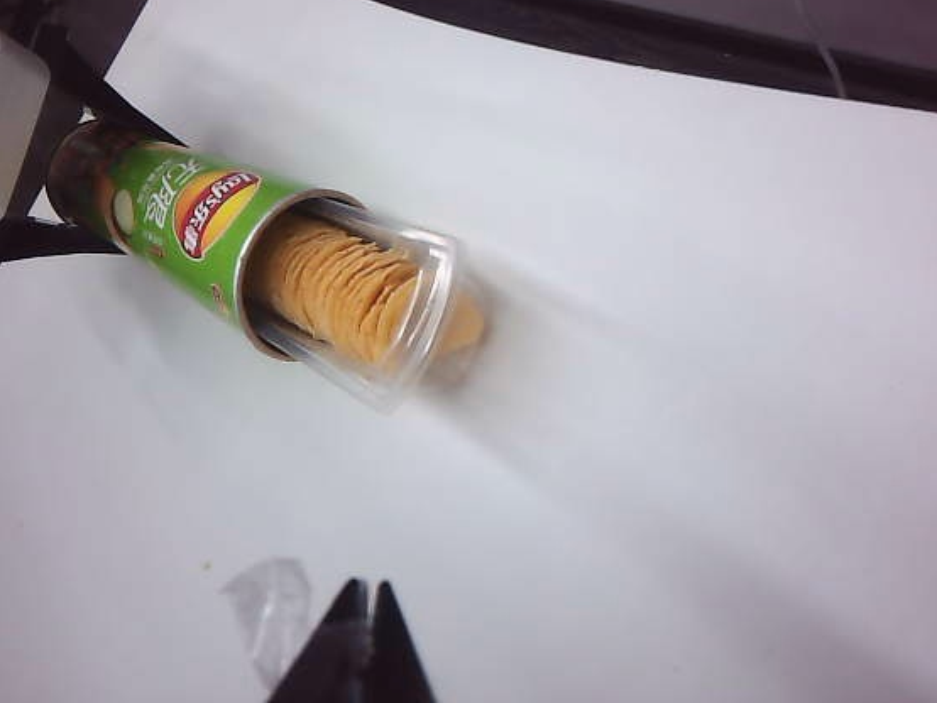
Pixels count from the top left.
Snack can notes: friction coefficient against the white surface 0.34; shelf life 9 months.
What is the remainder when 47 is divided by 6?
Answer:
The remainder is 5, because 6 times 7 is 42.
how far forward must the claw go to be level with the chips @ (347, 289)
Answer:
About 0.168 meters
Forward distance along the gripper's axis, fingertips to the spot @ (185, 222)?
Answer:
About 0.220 meters
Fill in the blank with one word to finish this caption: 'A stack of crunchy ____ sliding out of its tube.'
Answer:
Chips
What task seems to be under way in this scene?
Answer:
A gripper seems to be handling an opened can of potato chips with its tray slid partly out.
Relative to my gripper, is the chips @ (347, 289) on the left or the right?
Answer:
Left
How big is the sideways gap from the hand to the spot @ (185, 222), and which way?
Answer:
0.099 meters left
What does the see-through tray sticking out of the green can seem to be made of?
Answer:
It seems to be made of clear plastic.
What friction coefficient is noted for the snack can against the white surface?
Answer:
0.34
